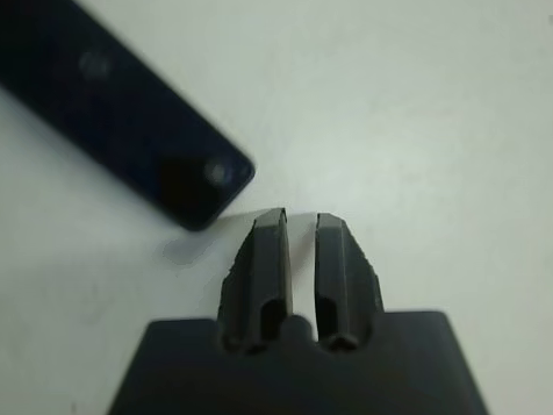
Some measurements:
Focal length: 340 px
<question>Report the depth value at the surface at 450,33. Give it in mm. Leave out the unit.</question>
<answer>126</answer>
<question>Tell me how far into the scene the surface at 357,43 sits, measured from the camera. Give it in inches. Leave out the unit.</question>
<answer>4.7</answer>
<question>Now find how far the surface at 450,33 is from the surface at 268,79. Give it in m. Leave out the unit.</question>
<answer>0.070</answer>
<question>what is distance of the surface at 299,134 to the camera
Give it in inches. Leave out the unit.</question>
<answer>4.6</answer>
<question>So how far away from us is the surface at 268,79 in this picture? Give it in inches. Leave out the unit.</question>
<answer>4.5</answer>
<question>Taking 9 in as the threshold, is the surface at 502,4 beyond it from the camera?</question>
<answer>Nope.</answer>
